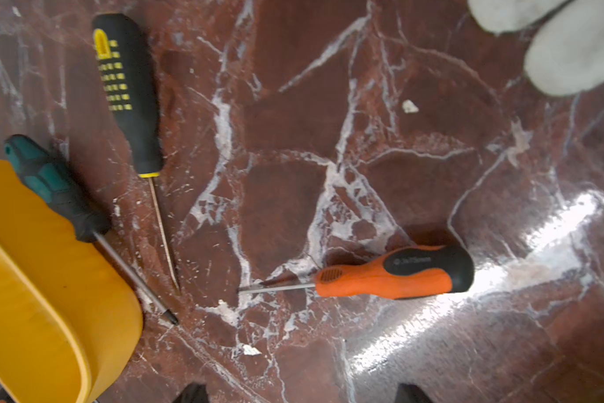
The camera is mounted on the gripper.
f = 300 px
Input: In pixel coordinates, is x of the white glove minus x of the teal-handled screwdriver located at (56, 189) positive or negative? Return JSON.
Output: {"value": "positive"}
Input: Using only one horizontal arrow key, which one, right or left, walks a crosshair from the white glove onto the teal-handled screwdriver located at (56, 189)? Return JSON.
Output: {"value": "left"}
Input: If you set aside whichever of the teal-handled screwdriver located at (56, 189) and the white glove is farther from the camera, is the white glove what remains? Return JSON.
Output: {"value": "yes"}
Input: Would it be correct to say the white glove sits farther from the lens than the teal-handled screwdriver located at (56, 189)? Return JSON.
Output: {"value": "no"}
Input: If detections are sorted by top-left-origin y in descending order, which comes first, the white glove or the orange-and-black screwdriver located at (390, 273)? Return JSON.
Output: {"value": "the orange-and-black screwdriver"}
